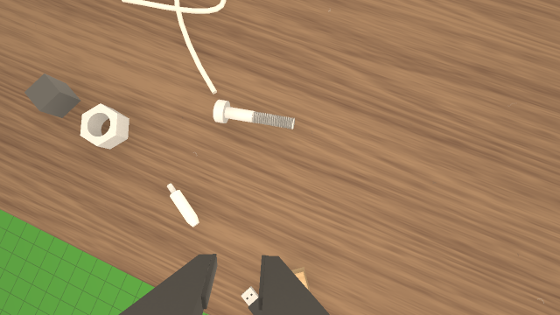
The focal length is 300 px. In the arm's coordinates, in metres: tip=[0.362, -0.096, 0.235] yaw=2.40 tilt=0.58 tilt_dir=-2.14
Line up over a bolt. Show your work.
Bolt: at (229, 113)
Where the gripper would land: (281, 221)
Error right in the picture ≈ -0.051 m
Error up in the picture ≈ 0.105 m
Picture right, in the arm's axes = (cos(yaw), sin(yaw)) = (cos(2.40), sin(2.40)) = (-0.737, 0.675)
Picture up, in the arm's axes = (-sin(yaw), cos(yaw)) = (-0.675, -0.737)
Move = error right × picture right + error up × picture up = -0.051 × (-0.737, 0.675) + 0.105 × (-0.675, -0.737) = (-0.033, -0.112) m
New position = tip + move = (0.362, -0.096) + (-0.033, -0.112) = (0.329, -0.208) m
Distance to move = √((-0.033)² + (-0.112)²) = 0.117 m
Lined up before moving (within 0.02 m)? 0.117 ≥ 0.02, so no
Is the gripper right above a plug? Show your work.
Plug: at (183, 206)
Where the gripper would land: (281, 221)
Error right in the picture ≈ -0.096 m
Error up in the picture ≈ 0.013 m
Picture right, in the arm's axes = (cos(yaw), sin(yaw)) = (cos(2.40), sin(2.40)) = (-0.737, 0.675)
Picture up, in the arm's axes = (-sin(yaw), cos(yaw)) = (-0.675, -0.737)
Move = error right × picture right + error up × picture up = -0.096 × (-0.737, 0.675) + 0.013 × (-0.675, -0.737) = (0.062, -0.074) m
New position = tip + move = (0.362, -0.096) + (0.062, -0.074) = (0.424, -0.170) m
Distance to move = √(0.062² + (-0.074)²) = 0.097 m
Lined up (within 0.02 m)? 0.097 ≥ 0.02, so no
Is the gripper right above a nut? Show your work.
Nut: at (96, 122)
Where the gripper would land: (281, 221)
Error right in the picture ≈ -0.197 m
Error up in the picture ≈ 0.097 m
Picture right, in the arm's axes = (cos(yaw), sin(yaw)) = (cos(2.40), sin(2.40)) = (-0.737, 0.675)
Picture up, in the arm's axes = (-sin(yaw), cos(yaw)) = (-0.675, -0.737)
Move = error right × picture right + error up × picture up = -0.197 × (-0.737, 0.675) + 0.097 × (-0.675, -0.737) = (0.080, -0.204) m
New position = tip + move = (0.362, -0.096) + (0.080, -0.204) = (0.442, -0.300) m
Distance to move = √(0.080² + (-0.204)²) = 0.219 m
Lined up (within 0.02 m)? 0.219 ≥ 0.02, so no
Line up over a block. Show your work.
Block: at (52, 96)
Where the gripper would land: (281, 221)
Error right in the picture ≈ -0.234 m
Error up in the picture ≈ 0.119 m
Picture right, in the arm's axes = (cos(yaw), sin(yaw)) = (cos(2.40), sin(2.40)) = (-0.737, 0.675)
Picture up, in the arm's axes = (-sin(yaw), cos(yaw)) = (-0.675, -0.737)
Move = error right × picture right + error up × picture up = -0.234 × (-0.737, 0.675) + 0.119 × (-0.675, -0.737) = (0.092, -0.246) m
New position = tip + move = (0.362, -0.096) + (0.092, -0.246) = (0.454, -0.342) m
Distance to move = √(0.092² + (-0.246)²) = 0.263 m
Lined up before moving (within 0.02 m)? 0.263 ≥ 0.02, so no
